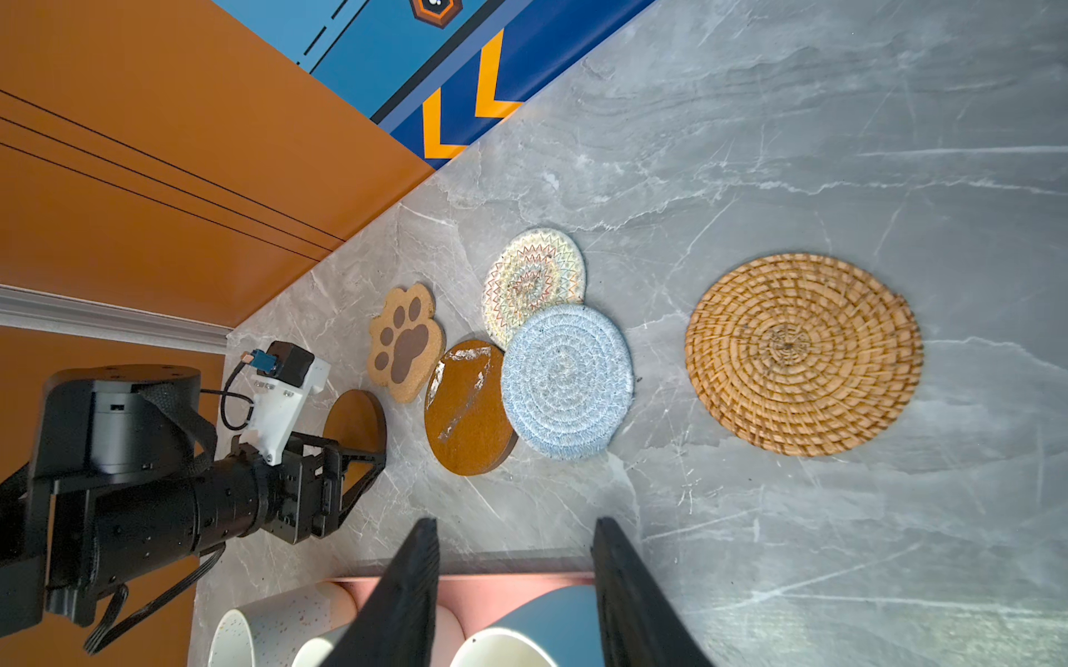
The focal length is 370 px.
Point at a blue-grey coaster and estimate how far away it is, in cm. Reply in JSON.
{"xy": [569, 371], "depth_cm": 28.2}
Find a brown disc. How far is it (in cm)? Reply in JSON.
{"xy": [469, 427], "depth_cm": 32.5}
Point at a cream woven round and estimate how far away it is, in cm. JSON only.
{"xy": [802, 337], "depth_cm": 20.9}
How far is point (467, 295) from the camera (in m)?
0.38
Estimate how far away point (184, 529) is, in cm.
24.9
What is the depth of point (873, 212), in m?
0.20
